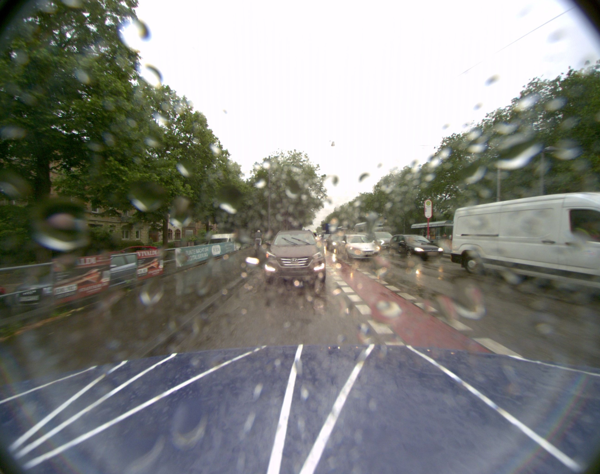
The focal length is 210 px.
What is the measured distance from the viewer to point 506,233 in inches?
243

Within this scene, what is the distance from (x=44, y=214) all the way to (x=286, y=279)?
12.5m

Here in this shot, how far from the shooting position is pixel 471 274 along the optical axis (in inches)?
292

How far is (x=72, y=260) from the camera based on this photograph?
17861mm

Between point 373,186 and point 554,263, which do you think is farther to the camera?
point 373,186

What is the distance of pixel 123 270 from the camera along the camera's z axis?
781 centimetres

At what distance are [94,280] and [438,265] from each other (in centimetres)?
1242

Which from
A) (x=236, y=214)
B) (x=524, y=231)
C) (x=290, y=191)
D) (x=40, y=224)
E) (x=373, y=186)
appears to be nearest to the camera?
(x=524, y=231)

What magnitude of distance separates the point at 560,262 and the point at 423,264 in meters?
5.72

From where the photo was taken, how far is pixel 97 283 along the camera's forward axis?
467cm

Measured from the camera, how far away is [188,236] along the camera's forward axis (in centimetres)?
4799

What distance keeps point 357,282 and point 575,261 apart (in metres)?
4.85

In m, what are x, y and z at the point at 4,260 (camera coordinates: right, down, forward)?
(-19.17, 1.34, 13.60)

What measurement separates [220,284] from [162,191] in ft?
28.9

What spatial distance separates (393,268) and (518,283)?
153 inches

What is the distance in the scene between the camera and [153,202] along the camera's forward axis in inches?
548

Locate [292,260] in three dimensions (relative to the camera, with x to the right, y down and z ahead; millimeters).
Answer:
(-250, 577, 5753)

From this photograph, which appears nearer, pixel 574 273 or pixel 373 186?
pixel 574 273

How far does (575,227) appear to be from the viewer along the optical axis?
4.87 meters

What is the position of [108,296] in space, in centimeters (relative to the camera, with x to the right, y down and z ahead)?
(-462, 136, 505)

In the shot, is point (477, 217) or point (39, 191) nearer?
point (477, 217)

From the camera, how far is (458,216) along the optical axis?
26.5ft

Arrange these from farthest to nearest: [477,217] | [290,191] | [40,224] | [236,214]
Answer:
[290,191]
[236,214]
[40,224]
[477,217]
